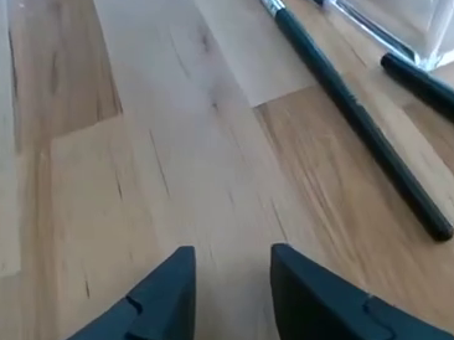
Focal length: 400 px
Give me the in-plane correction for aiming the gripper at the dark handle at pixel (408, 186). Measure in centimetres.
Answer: Right: 5.0 cm and up: 1.6 cm
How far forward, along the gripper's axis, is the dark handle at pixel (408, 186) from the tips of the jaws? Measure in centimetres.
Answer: 1.5 cm
